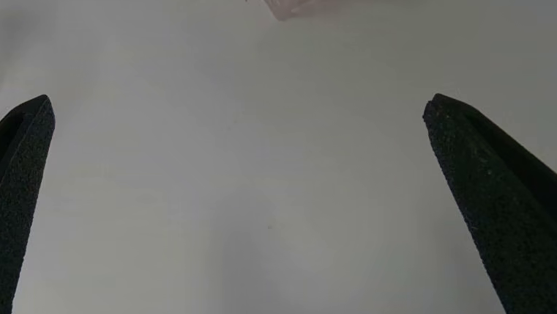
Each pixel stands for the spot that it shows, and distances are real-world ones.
* **straight-line distance point [460, 80] to point [110, 62]:** 21.0 centimeters
* **depth reading for point [387, 93]:** 28.9 centimeters
* **depth reading for point [110, 62]:** 26.3 centimeters
